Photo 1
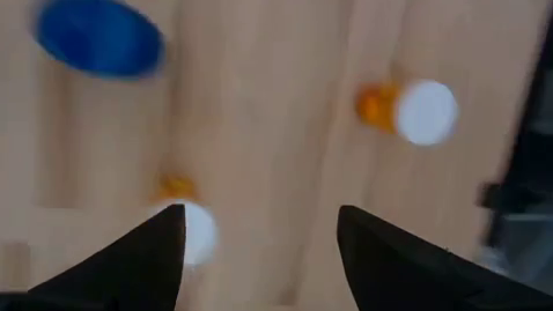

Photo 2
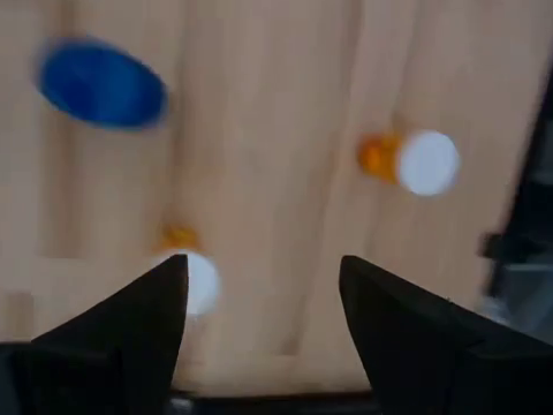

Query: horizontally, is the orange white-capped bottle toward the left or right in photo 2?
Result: right
